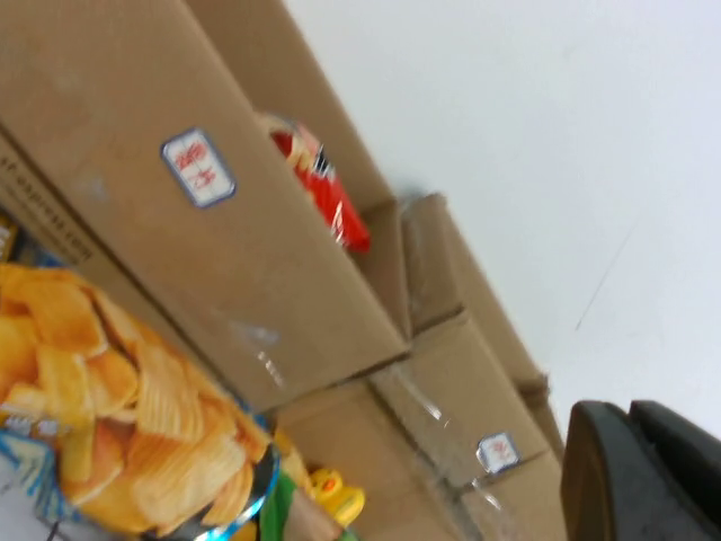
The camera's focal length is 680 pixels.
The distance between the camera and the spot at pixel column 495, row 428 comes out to twenty inches.
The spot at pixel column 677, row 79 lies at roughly twenty-two inches from the camera.
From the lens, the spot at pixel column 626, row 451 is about four inches away.
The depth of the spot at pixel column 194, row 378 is thirteen inches.
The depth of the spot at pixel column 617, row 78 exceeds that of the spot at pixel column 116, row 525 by twelve inches.
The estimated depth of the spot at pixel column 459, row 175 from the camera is twenty-four inches.
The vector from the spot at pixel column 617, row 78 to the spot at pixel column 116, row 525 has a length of twenty inches.
